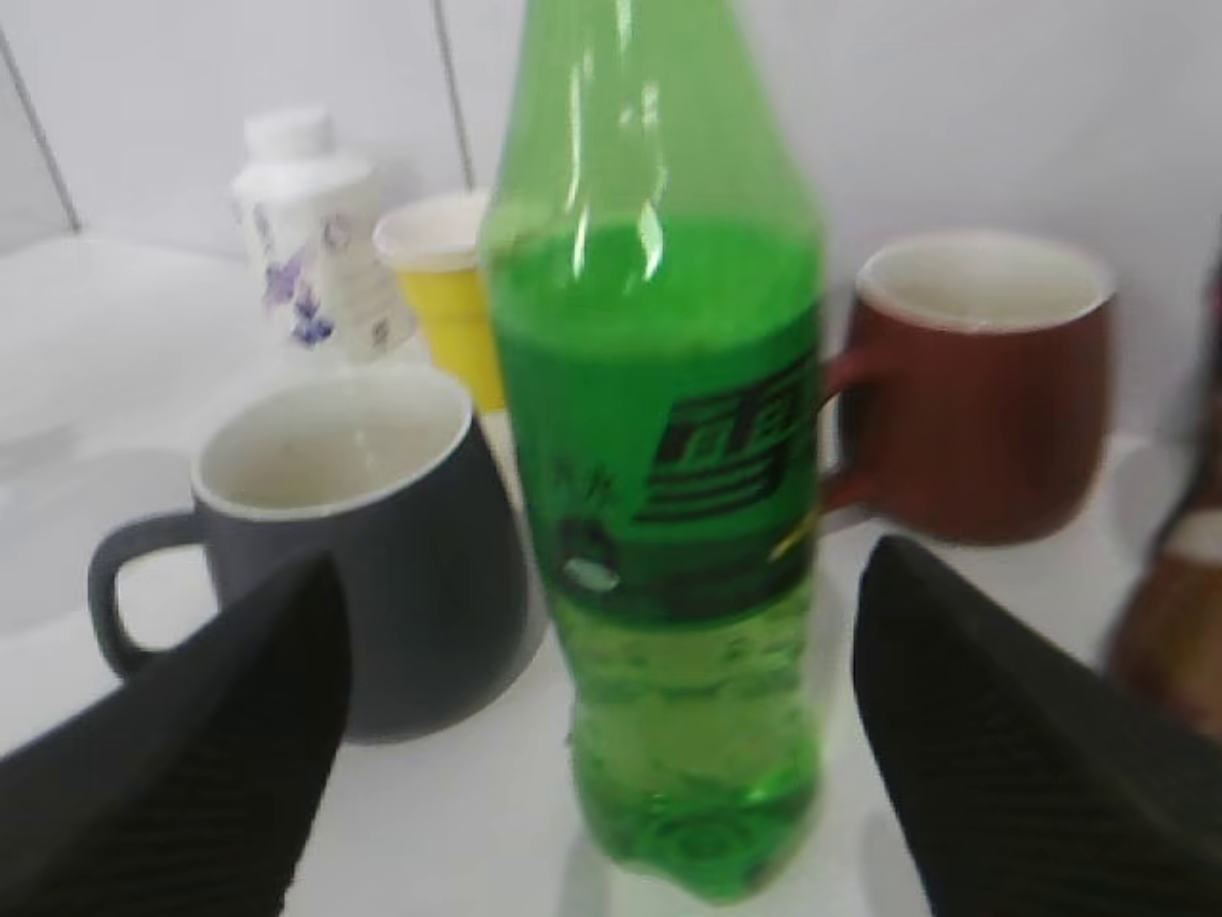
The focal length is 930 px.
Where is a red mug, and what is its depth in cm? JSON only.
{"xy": [969, 381], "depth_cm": 30.4}
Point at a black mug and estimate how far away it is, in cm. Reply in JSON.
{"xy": [363, 467], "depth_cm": 29.1}
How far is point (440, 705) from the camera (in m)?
0.28
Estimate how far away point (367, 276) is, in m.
0.49
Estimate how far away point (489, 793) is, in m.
0.27
